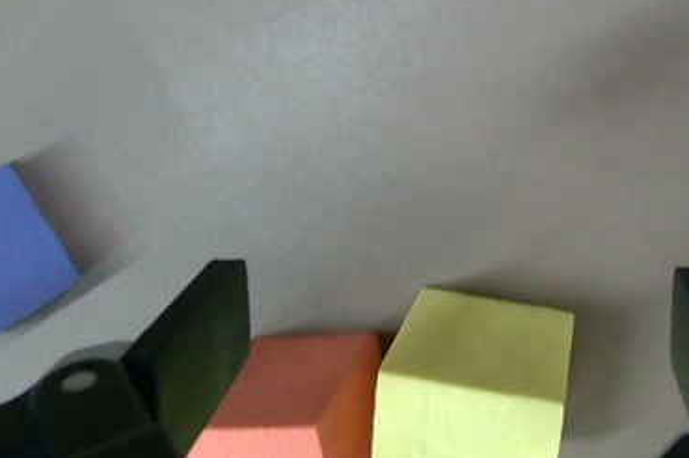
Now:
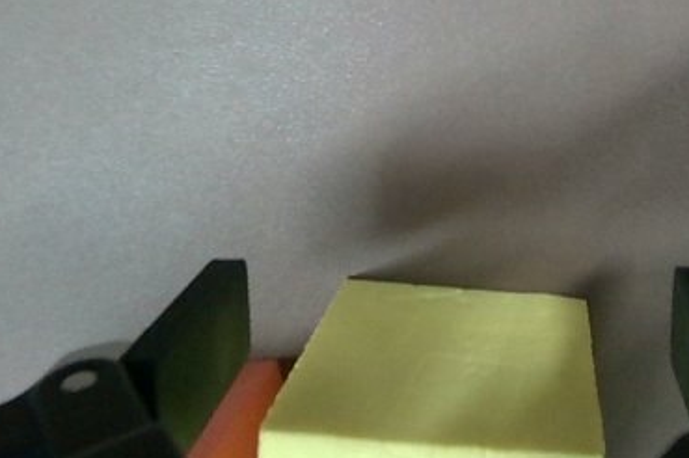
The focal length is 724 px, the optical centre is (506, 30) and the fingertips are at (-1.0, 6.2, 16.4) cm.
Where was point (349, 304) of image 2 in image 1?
[425, 303]
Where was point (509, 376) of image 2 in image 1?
[518, 356]
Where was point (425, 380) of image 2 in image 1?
[470, 353]
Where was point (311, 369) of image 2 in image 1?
[404, 341]
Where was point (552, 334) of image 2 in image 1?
[549, 333]
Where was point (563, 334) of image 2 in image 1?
[556, 333]
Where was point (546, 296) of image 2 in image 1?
[549, 309]
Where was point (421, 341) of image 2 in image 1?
[469, 331]
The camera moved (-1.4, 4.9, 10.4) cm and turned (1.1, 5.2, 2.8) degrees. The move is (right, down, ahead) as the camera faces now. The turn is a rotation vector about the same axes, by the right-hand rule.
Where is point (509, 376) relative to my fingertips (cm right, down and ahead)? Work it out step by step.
In image 1: (518, 356)
Lens distortion: small
With the camera's turn undone = (518, 356) rotated by (-1.1, -5.2, -2.8) degrees = (468, 374)
Parallax in x = 468 - 509 = -41 px
Pixels from centre = 468 - 506 = -38 px
Depth = (focal length * move right - pixels from centre * move ahead) / parallax = (724 * (-1.4) - (-38) * 10.4) / (-41) = (-1013.6 - (-395.2)) / (-41) = -618.4 / (-41) = 15.1 cm
Right of the camera = (x - centre x) * depth / focal length = (509 - 506) * 15.1 / 724 = 0.1 cm
Down from the camera = (y - centre y) * depth / focal length = (376 - 30) * 15.1 / 724 = 7.2 cm
Offset = (right, down, depth) - fingertips = (0.1, 7.2, 15.1) - (-1.0, 6.2, 16.4) = (1.1, 1.0, -1.3) cm
Is that point where the fingertips would close? yes
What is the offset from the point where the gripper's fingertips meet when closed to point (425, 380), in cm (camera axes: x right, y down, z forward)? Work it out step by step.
In image 1: (470, 353)
Lens distortion: small
With the camera's turn undone = (470, 353) rotated by (-1.1, -5.2, -2.8) degrees = (420, 375)
Parallax in x = 420 - 425 = -5 px, too small to triangulate
Depth: about 14.8 cm
Right of the camera = (x - centre x) * depth / focal length = (425 - 506) * 14.8 / 724 = -1.7 cm
Down from the camera = (y - centre y) * depth / focal length = (380 - 30) * 14.8 / 724 = 7.2 cm
Offset = (right, down, depth) - fingertips = (-1.7, 7.2, 14.8) - (-1.0, 6.2, 16.4) = (-0.7, 1.0, -1.6) cm
Is that point where the fingertips would close? yes
